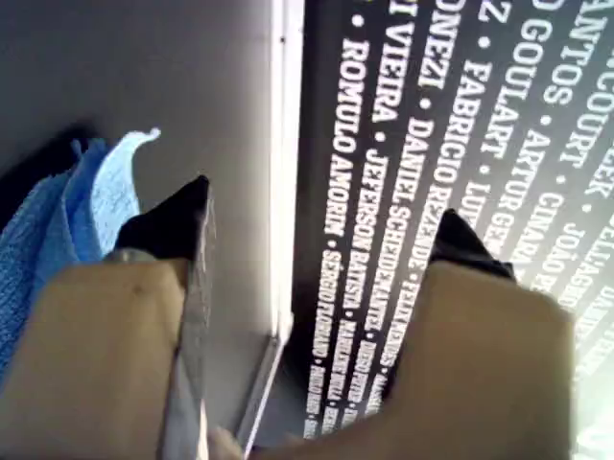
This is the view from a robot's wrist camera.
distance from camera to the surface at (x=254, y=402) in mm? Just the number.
799
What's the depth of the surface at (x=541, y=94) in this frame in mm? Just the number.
537
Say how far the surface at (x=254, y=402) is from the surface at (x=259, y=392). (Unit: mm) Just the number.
18
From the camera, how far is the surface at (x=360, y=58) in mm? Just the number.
560
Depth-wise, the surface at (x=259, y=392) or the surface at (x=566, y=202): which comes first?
surface at (x=566, y=202)
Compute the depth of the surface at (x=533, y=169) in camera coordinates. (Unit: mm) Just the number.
601
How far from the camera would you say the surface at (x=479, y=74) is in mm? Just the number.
538
